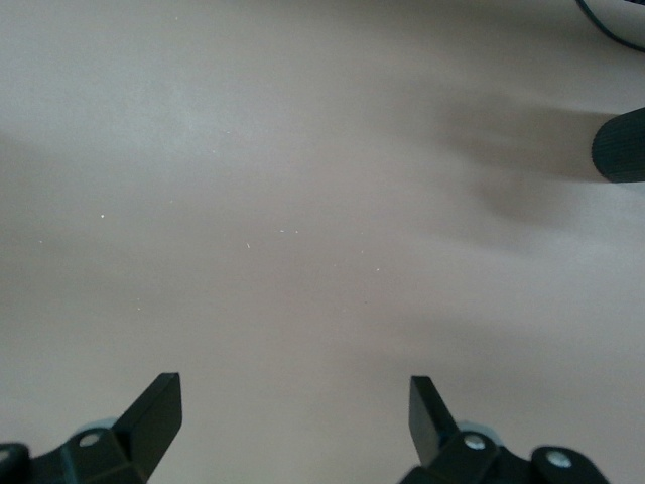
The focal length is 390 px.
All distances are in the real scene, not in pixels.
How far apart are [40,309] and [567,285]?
79.2 cm

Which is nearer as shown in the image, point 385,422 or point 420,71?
point 420,71

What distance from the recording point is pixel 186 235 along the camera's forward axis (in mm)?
572

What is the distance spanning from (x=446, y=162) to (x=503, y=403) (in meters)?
0.38

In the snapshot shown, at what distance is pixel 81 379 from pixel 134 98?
0.43m

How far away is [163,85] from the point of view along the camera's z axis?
1.803ft

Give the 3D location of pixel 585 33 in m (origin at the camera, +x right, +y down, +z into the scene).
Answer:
(0.358, -0.289, 0.532)

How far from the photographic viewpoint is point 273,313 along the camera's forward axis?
582 millimetres

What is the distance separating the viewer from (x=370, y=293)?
1.891 feet

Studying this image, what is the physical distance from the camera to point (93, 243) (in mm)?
576

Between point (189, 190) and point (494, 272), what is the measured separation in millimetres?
460

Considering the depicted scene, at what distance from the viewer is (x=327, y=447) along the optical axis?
0.60m

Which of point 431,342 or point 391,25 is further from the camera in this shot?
point 431,342

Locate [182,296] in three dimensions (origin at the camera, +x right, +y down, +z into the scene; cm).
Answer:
(-21.3, 8.0, 58.2)

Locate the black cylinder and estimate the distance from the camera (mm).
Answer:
(621, 146), 481 mm

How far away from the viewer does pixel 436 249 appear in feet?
1.86

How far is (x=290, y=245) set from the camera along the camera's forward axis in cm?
57.1
